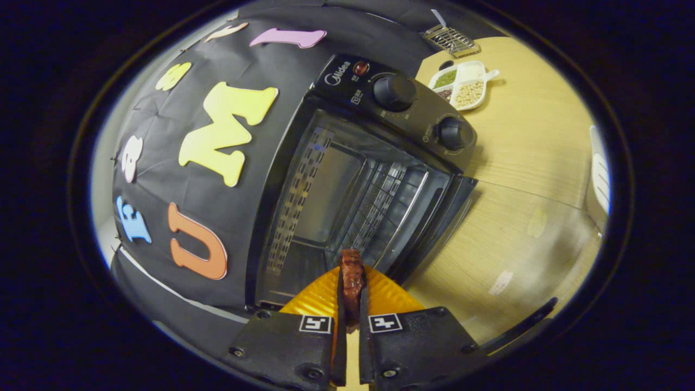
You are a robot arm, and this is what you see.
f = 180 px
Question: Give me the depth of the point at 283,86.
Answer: Roughly 404 mm.

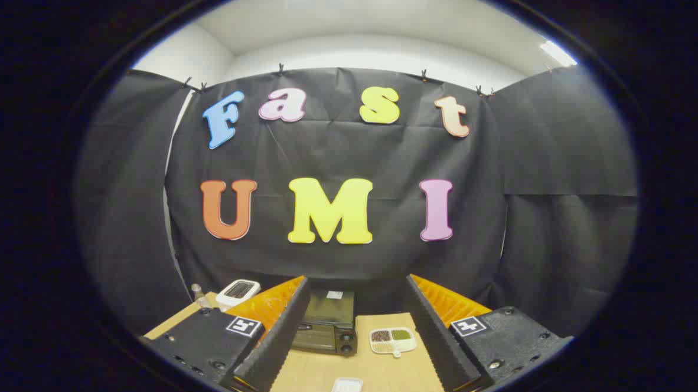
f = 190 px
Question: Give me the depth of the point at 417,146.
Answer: Roughly 791 mm.

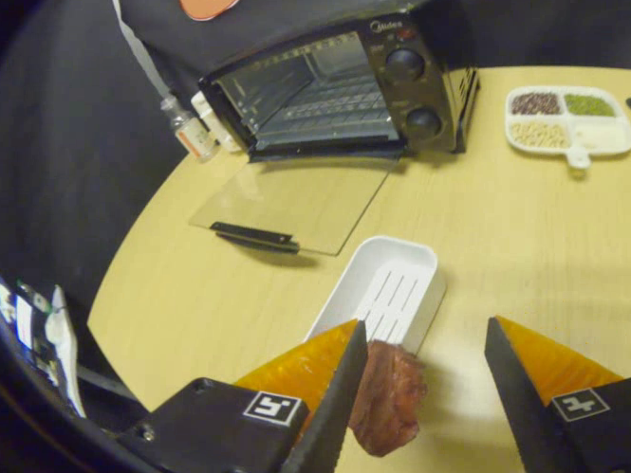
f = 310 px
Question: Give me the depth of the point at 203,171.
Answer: Roughly 699 mm.

